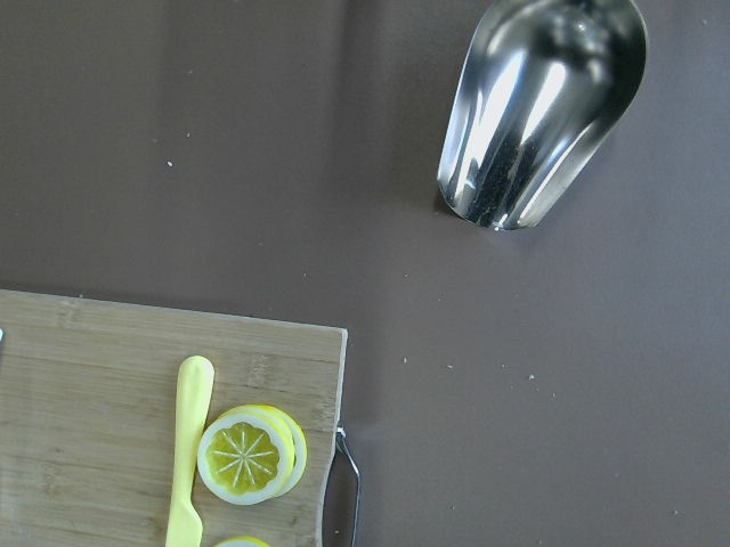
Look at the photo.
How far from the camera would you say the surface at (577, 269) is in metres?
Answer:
0.335m from the camera.
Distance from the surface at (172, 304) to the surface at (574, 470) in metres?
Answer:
The distance is about 0.285m.
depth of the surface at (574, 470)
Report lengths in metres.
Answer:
Looks like 0.336m.
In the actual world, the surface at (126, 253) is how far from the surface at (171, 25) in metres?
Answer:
Somewhere around 0.159m.
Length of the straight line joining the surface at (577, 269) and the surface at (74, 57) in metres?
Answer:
About 0.370m, straight-line.
